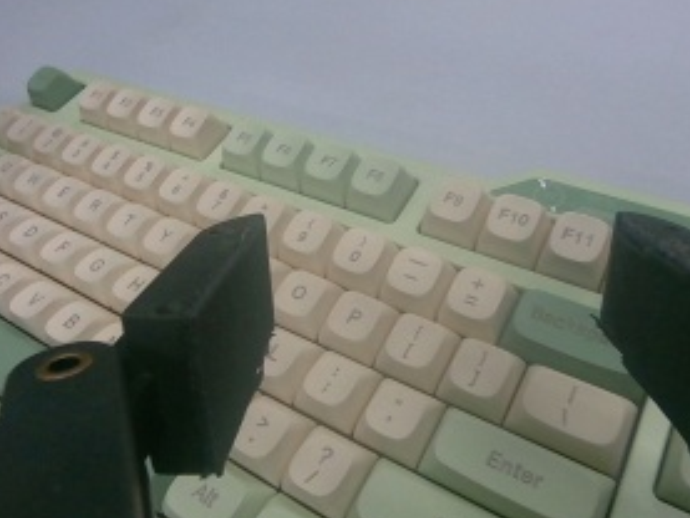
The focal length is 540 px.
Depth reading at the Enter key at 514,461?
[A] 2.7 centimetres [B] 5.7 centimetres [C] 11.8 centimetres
[C]
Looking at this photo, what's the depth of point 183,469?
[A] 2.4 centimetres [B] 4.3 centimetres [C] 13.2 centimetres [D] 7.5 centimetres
[D]
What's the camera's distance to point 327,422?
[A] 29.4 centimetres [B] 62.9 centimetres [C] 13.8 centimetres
[C]
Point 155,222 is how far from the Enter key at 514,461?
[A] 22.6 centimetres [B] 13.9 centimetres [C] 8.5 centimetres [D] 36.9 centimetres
[B]
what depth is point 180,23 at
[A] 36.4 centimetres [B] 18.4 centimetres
[A]
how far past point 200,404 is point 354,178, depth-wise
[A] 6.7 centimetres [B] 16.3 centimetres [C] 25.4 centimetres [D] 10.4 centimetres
[D]
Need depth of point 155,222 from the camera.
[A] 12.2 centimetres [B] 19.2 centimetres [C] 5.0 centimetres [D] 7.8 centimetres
[B]
